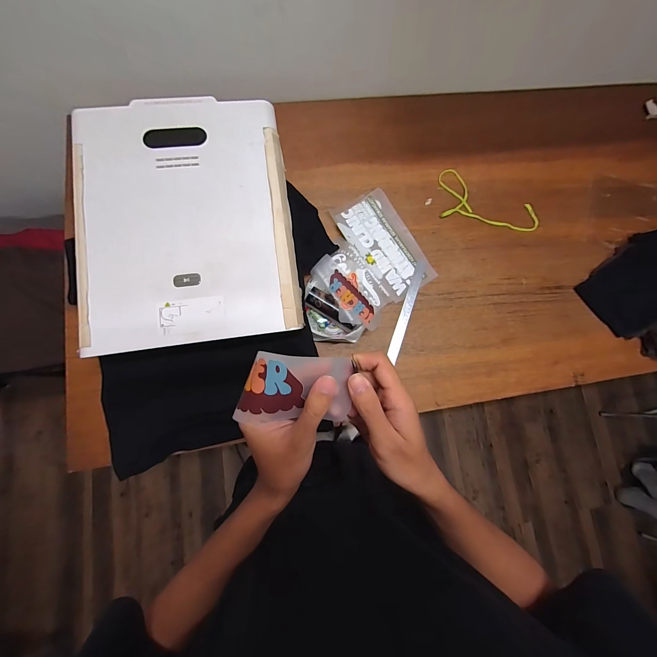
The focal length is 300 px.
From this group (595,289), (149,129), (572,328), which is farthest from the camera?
(595,289)

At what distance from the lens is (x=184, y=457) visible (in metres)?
1.376

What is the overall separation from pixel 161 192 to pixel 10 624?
1822mm

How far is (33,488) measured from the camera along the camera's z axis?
4.288ft

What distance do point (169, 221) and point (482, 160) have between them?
859 mm

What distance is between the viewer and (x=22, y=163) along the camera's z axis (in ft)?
4.117

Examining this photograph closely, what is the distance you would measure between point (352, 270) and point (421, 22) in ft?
2.373

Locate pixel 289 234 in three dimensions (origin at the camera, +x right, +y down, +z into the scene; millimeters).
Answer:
(-80, -193, 608)

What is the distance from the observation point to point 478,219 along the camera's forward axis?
82.5 centimetres

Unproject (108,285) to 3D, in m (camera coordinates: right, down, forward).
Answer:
(-0.405, -0.079, 0.547)

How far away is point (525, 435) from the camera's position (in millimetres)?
1546

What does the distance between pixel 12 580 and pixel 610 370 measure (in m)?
2.314

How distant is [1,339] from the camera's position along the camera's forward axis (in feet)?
2.955

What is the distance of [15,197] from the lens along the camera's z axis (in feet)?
4.162

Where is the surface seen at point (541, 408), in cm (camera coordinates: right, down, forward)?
(112.8, 42.5, 156.9)

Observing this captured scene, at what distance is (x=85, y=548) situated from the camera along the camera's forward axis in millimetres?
1307

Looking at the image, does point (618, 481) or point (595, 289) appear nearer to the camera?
point (595, 289)

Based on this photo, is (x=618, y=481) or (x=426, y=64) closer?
(x=426, y=64)

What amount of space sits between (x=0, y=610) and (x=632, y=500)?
2.937 m

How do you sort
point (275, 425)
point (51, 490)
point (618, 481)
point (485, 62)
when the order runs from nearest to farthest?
point (275, 425) → point (485, 62) → point (51, 490) → point (618, 481)

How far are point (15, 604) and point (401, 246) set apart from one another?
80.17 inches

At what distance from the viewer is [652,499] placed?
1.465 meters

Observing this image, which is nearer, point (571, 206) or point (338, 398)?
point (338, 398)
